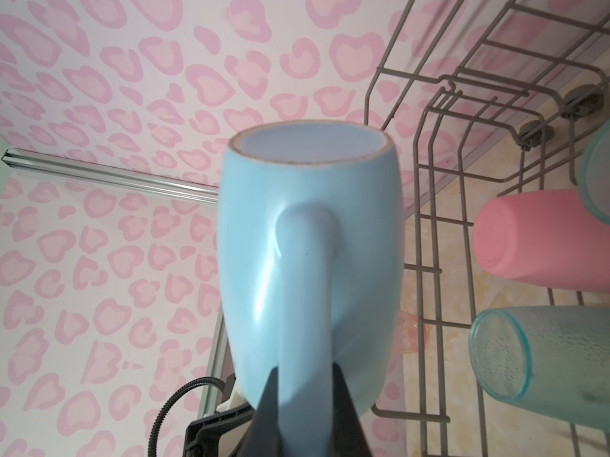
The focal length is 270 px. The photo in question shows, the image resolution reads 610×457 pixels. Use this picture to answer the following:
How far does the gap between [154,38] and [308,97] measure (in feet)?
0.76

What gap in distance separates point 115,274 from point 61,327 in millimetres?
132

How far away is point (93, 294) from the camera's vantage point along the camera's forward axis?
0.59m

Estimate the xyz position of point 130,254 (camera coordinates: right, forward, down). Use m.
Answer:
(-0.405, 0.629, 0.056)

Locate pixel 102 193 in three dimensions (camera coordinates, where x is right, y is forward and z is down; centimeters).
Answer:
(-49.6, 66.4, -7.9)

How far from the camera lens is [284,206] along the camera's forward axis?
7.6 cm

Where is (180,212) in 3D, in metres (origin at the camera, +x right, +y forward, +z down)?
(-0.312, 0.683, -0.036)

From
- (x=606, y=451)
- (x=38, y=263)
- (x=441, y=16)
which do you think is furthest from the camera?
(x=38, y=263)

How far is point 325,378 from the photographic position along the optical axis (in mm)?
67

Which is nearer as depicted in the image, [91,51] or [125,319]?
[91,51]

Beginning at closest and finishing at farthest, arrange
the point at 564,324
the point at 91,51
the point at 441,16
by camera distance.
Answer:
the point at 564,324, the point at 441,16, the point at 91,51

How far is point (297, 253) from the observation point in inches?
2.78

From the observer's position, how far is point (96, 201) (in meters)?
0.66

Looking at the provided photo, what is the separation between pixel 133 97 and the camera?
1.564 feet

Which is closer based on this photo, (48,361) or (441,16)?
(441,16)

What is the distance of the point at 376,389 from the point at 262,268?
7.2 centimetres

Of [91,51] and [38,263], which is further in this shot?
[38,263]

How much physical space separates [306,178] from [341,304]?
40mm

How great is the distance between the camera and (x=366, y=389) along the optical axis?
10.6 cm

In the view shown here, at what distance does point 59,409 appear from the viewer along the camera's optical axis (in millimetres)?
512

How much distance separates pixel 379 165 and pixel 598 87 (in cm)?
34.6

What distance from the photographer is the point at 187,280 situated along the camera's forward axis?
63.2cm

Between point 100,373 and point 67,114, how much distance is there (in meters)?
0.48
